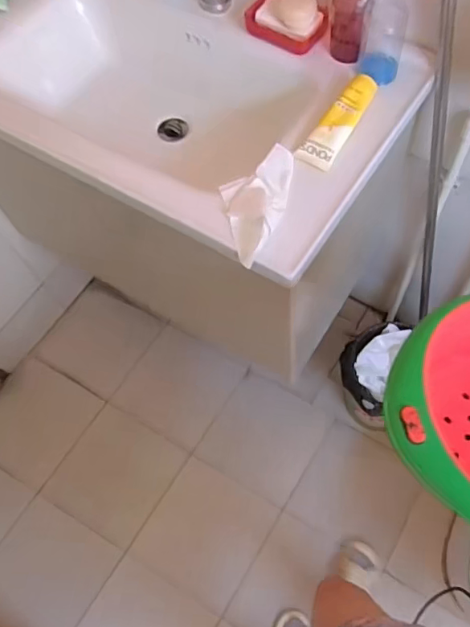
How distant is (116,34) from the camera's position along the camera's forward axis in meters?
0.991

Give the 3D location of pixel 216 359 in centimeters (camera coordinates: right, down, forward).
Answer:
(-5.1, 14.6, 150.9)

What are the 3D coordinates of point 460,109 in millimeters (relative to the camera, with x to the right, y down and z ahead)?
(421, -374, 918)

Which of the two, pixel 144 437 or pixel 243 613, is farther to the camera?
pixel 144 437

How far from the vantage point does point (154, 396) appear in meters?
1.496

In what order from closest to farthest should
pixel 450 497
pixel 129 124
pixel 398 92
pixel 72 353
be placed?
pixel 450 497, pixel 398 92, pixel 129 124, pixel 72 353

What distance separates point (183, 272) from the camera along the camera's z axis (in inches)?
60.29

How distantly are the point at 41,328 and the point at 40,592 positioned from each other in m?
0.738

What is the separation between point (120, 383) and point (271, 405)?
45.6 cm

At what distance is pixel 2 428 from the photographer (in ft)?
4.874

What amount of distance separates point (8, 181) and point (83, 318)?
43.1 centimetres

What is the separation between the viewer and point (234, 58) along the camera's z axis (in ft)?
3.094

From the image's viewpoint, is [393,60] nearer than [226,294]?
Yes

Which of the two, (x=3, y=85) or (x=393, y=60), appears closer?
(x=393, y=60)

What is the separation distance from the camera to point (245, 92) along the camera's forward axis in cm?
93.9

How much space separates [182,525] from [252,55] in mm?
1124

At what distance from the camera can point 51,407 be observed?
1.506m

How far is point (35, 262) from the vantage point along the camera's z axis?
142.7cm

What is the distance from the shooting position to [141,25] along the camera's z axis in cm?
98.2

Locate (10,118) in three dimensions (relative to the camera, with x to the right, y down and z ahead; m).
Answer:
(-0.407, -0.351, 1.009)

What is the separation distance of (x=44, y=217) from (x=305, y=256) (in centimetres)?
101.5

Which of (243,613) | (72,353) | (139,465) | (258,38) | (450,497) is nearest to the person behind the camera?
(450,497)

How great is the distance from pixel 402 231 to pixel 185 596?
1.090m
